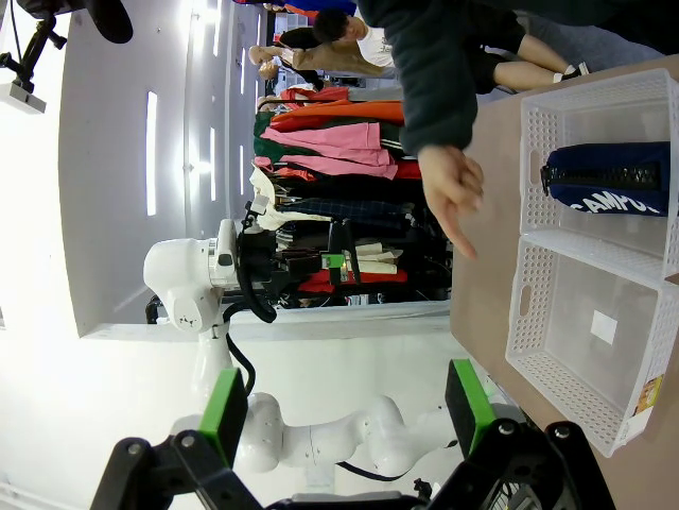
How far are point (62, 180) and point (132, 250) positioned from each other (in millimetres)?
953

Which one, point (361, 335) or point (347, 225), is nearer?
point (347, 225)

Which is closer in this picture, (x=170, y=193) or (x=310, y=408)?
(x=310, y=408)

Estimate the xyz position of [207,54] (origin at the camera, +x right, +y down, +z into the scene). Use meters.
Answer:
(-1.708, -2.621, 4.229)

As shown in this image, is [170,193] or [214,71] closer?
[170,193]

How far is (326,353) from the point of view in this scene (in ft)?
6.373

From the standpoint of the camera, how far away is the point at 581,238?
0.475m

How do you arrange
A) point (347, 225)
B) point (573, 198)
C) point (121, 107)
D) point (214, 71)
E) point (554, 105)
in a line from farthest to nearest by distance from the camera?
1. point (214, 71)
2. point (121, 107)
3. point (347, 225)
4. point (554, 105)
5. point (573, 198)

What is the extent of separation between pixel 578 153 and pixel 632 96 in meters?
0.108

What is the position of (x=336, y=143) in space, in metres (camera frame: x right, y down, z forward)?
(-0.020, -0.536, 1.720)

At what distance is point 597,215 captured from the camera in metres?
0.454

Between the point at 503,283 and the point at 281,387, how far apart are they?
4.897ft

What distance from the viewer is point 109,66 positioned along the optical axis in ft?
6.720

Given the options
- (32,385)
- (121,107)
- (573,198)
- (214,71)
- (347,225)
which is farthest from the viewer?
(214,71)

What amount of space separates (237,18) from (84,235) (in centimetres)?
469.8

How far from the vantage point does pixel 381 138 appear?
5.765 ft

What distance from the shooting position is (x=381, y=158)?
175.4 cm

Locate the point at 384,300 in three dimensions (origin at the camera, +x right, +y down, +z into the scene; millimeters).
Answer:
(302, 277, 2669)

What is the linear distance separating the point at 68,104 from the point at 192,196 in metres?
2.316

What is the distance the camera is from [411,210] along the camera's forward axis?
197.9cm

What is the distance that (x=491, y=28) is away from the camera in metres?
1.389

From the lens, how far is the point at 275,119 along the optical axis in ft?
5.950

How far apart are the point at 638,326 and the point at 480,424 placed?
0.437m
